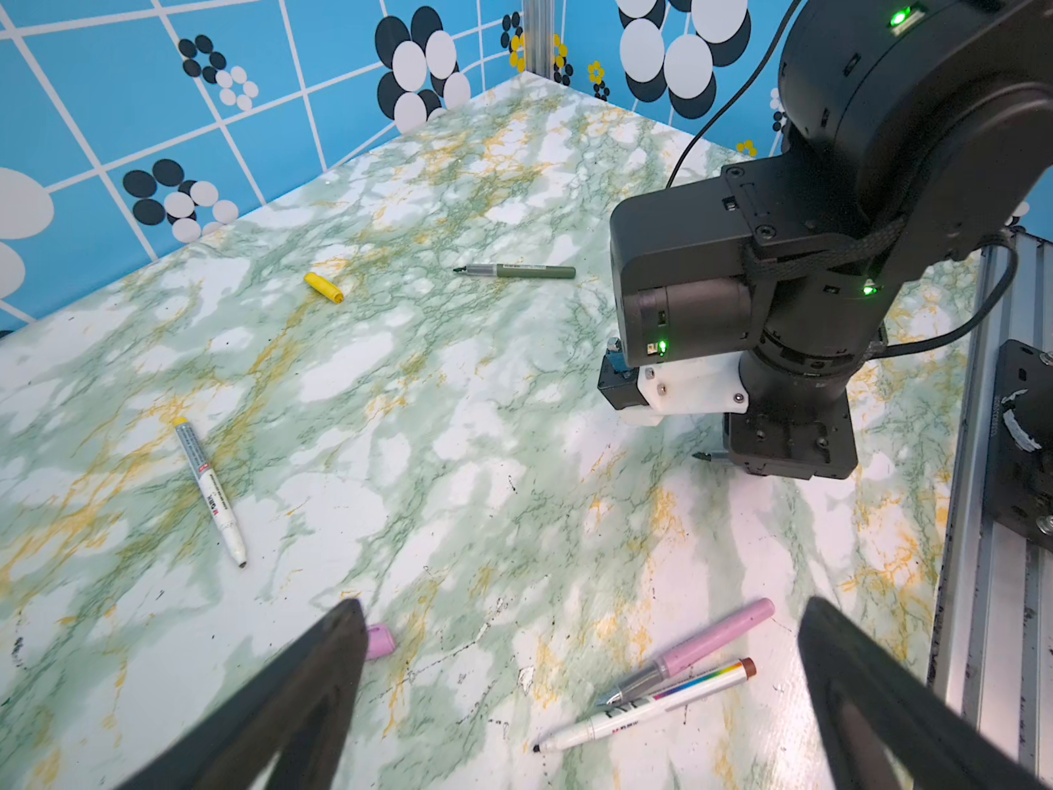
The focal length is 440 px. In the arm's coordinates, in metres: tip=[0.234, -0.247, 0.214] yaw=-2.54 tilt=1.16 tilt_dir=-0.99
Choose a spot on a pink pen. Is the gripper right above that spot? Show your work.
Pink pen: at (695, 648)
Where the gripper would land: (560, 709)
Gap right in the picture ≈ 0.079 m
Gap up in the picture ≈ 0.026 m
Picture right, in the arm's axes = (cos(yaw), sin(yaw)) = (cos(-2.54), sin(-2.54)) = (-0.824, -0.566)
Picture up, in the arm's axes = (-sin(yaw), cos(yaw)) = (0.566, -0.824)
Move = gap right * picture right + gap up * picture up = 0.079 * (-0.824, -0.566) + 0.026 * (0.566, -0.824) = (-0.050, -0.066) m
Goal = tip + move = (0.234, -0.247) + (-0.050, -0.066) = (0.184, -0.313) m
Length of the move = sqrt((-0.050)^2 + (-0.066)^2) = 0.083 m
Lined up (within 0.02 m)? 0.083 >= 0.02, so no
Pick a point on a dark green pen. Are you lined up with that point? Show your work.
Dark green pen: at (484, 270)
Where the gripper would land: (560, 709)
Gap right in the picture ≈ -0.083 m
Gap up in the picture ≈ 0.335 m
Picture right, in the arm's axes = (cos(yaw), sin(yaw)) = (cos(-2.54), sin(-2.54)) = (-0.824, -0.566)
Picture up, in the arm's axes = (-sin(yaw), cos(yaw)) = (0.566, -0.824)
Move = gap right * picture right + gap up * picture up = -0.083 * (-0.824, -0.566) + 0.335 * (0.566, -0.824) = (0.258, -0.229) m
Goal = tip + move = (0.234, -0.247) + (0.258, -0.229) = (0.492, -0.476) m
Length of the move = sqrt(0.258^2 + (-0.229)^2) = 0.345 m
Lined up (within 0.02 m)? 0.345 >= 0.02, so no
